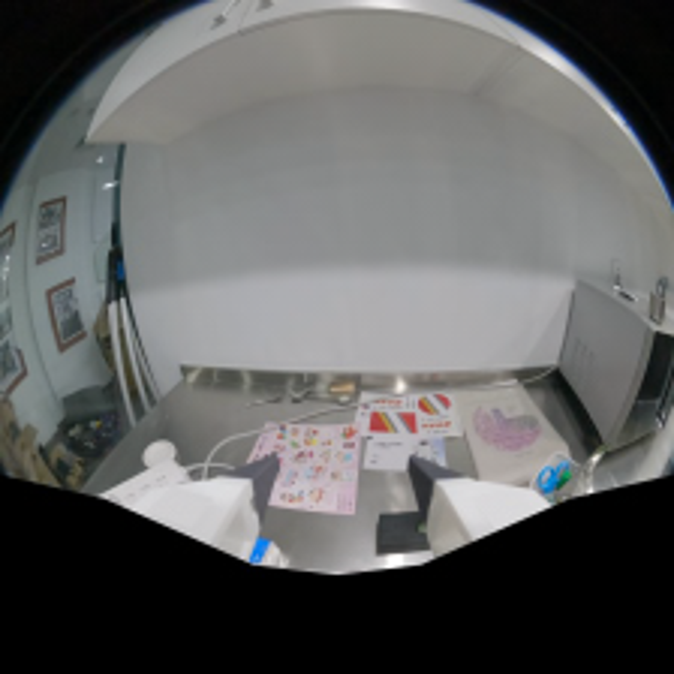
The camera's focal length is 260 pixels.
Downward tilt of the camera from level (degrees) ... 23°
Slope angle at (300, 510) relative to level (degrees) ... 0°
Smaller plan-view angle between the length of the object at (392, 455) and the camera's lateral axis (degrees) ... 4°
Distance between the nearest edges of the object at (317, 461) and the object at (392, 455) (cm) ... 1.1 cm
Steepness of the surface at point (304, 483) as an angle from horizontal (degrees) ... 0°
